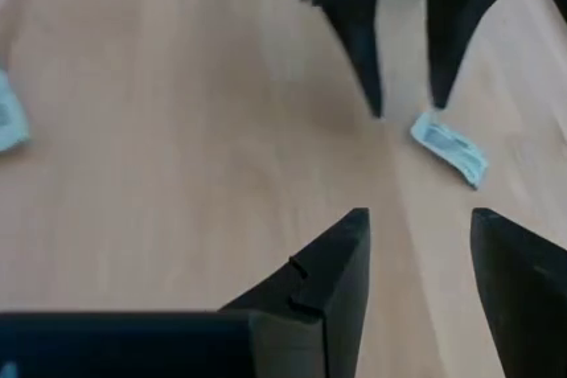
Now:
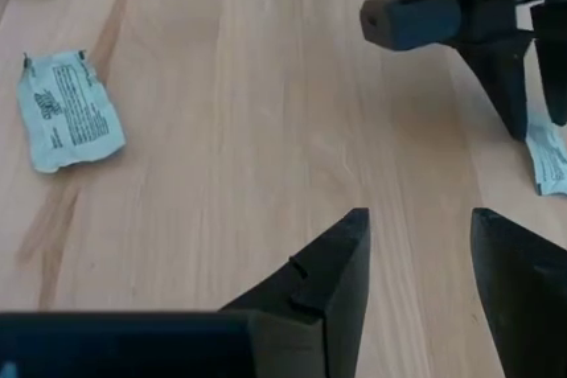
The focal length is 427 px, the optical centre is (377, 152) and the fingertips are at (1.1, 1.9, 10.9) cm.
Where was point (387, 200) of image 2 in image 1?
[314, 200]
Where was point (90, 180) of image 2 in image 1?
out of view
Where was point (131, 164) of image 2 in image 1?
[34, 159]
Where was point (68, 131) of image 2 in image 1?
out of view
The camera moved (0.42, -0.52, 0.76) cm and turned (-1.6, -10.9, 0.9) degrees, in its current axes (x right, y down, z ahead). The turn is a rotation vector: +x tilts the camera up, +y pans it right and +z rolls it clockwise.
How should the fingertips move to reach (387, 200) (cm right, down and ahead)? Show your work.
Match in image 1: (314, 200)
Lens distortion: small
Without the rotation = (314, 200) rotated by (1.6, 10.9, -0.9) degrees = (396, 188)
Disparity in y = 188 - 200 = -12 px
Pixels from centre = 188 - 152 = 36 px
Depth = (focal length * move down - pixels from centre * move ahead) / disparity = (427 * (-0.52) - 36 * 0.76) / (-12) = (-222.04 - 27.36) / (-12) = -249.4 / (-12) = 20.8 cm
Right of the camera = (x - centre x) * depth / focal length = (387 - 377) * 20.8 / 427 = 0.5 cm
Down from the camera = (y - centre y) * depth / focal length = (200 - 152) * 20.8 / 427 = 2.3 cm
From the fingertips = (right, down, depth) - fingertips = (0.5, 2.3, 20.8) - (1.1, 1.9, 10.9) = (-0.6, 0.4, 9.9) cm
Between the fingers? no
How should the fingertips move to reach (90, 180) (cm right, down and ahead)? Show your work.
Match in image 1: out of view, so can't triangulate
Depth by eye ≈ 17.1 cm
Right of the camera = (x - centre x) * depth / focal length = (90 - 377) * 17.1 / 427 = -11.5 cm
Down from the camera = (y - centre y) * depth / focal length = (180 - 152) * 17.1 / 427 = 1.1 cm
From the fingertips = (right, down, depth) - fingertips = (-11.5, 1.1, 17.1) - (1.1, 1.9, 10.9) = (-12.6, -0.8, 6.2) cm
Between the fingers? no
